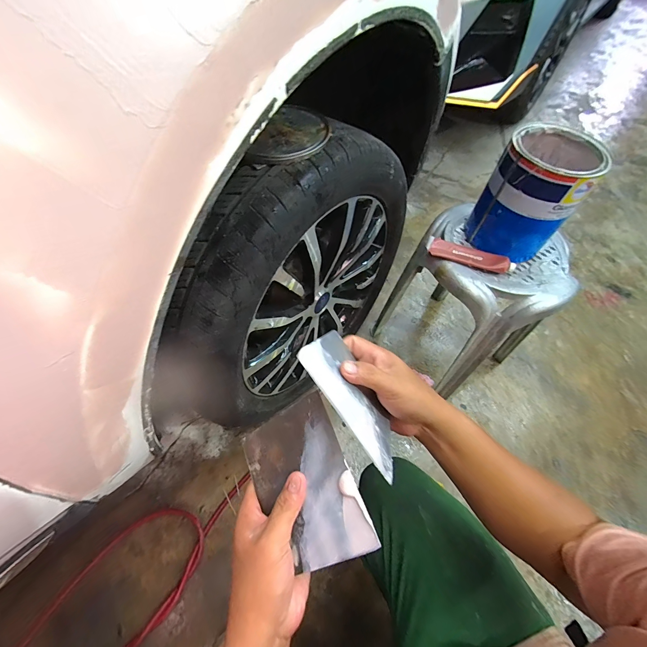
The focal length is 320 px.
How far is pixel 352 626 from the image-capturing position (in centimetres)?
71.1

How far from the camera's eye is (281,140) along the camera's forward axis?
17.76 inches

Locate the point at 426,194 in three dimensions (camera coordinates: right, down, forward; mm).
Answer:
(481, -603, 1480)

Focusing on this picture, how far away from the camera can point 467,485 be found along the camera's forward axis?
0.369m

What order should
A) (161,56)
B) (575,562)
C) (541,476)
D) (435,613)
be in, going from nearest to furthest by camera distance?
(161,56) < (575,562) < (541,476) < (435,613)

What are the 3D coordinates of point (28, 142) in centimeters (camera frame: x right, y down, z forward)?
(-15.6, -9.6, 16.8)

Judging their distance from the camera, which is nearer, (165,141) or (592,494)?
(165,141)

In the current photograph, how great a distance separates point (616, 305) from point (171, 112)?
5.198 ft

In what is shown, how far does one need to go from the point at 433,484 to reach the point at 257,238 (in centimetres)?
48.7

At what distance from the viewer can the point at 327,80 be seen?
2.250 feet

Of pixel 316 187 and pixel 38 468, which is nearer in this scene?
pixel 38 468

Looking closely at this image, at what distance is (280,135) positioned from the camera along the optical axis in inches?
18.07

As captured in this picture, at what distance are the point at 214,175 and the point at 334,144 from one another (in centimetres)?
27.5

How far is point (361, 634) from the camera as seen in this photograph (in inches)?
27.79

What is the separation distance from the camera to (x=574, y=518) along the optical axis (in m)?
0.353

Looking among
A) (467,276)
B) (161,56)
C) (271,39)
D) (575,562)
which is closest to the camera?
(161,56)

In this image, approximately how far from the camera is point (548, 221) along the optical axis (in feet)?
1.882

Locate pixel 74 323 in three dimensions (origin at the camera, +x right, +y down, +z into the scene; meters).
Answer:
(-0.178, 0.000, 0.226)

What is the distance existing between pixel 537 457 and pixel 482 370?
28.2cm

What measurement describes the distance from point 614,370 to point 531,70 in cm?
140.3

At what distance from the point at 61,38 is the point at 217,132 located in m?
0.093

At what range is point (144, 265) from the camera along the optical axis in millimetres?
245

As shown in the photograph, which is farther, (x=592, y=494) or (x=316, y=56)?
(x=592, y=494)
